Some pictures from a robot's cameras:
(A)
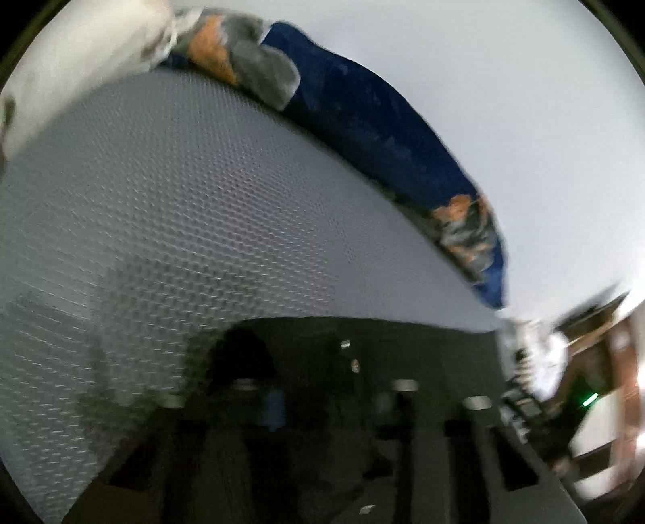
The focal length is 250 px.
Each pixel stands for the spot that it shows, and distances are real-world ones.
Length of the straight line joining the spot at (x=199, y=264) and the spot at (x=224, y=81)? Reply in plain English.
Close to 0.197 m.
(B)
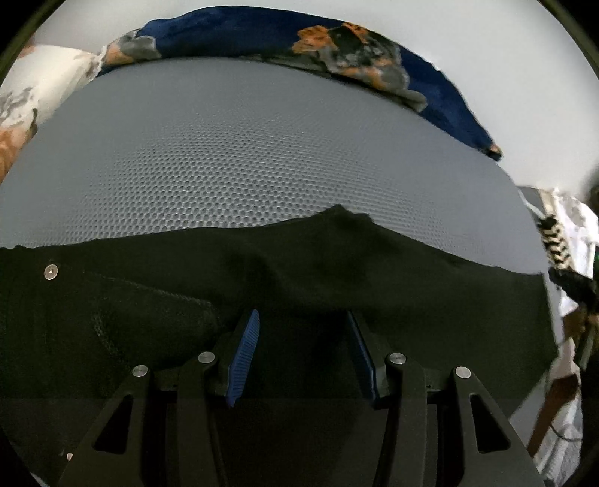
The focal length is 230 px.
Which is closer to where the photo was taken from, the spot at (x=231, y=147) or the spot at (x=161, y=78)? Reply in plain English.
The spot at (x=231, y=147).
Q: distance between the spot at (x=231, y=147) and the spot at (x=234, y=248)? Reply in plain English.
They're about 0.113 m apart.
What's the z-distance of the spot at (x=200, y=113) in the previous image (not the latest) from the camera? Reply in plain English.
It's roughly 0.166 m from the lens.
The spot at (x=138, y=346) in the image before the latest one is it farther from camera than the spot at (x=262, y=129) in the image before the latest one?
No.
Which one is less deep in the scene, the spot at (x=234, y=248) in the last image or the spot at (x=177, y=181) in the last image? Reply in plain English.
The spot at (x=234, y=248) in the last image, I think.
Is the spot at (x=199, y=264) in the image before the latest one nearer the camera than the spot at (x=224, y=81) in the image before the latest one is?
Yes.
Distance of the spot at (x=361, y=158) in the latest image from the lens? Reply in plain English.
Estimated at 0.236 m.
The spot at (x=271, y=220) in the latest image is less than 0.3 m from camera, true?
Yes.
